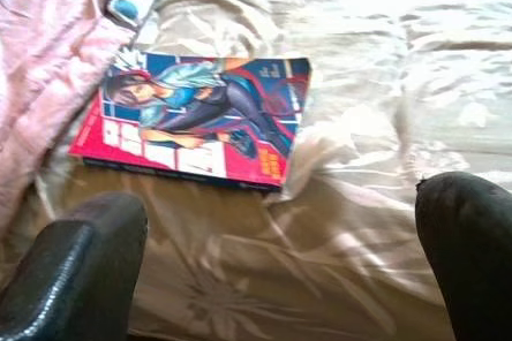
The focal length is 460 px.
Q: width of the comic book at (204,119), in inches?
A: About 8.5 inches, judging by the image.
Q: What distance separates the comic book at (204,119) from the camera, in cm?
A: It's roughly 46.2 centimeters from the lens.
